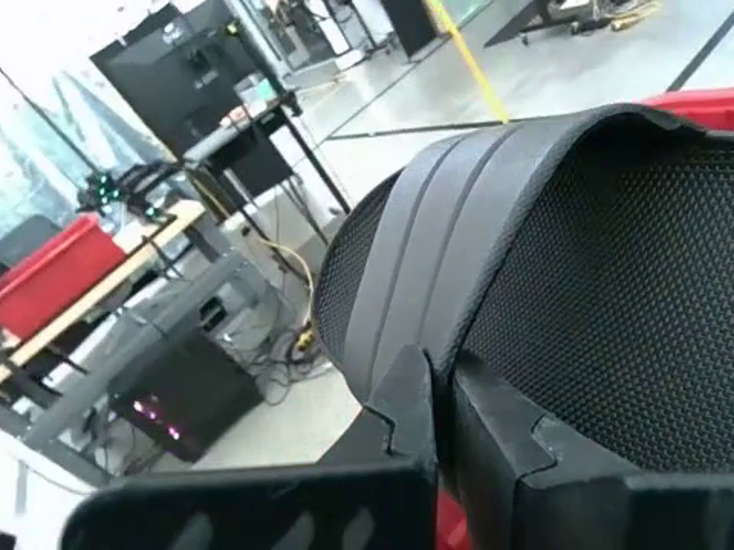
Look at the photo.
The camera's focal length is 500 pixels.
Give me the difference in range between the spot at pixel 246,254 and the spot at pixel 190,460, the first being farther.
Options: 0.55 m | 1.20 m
0.55 m
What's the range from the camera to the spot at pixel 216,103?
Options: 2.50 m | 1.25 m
2.50 m
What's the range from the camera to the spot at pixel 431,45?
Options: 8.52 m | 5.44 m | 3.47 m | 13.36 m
5.44 m
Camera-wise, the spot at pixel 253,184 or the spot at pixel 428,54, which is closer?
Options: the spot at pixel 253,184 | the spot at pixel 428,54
the spot at pixel 253,184
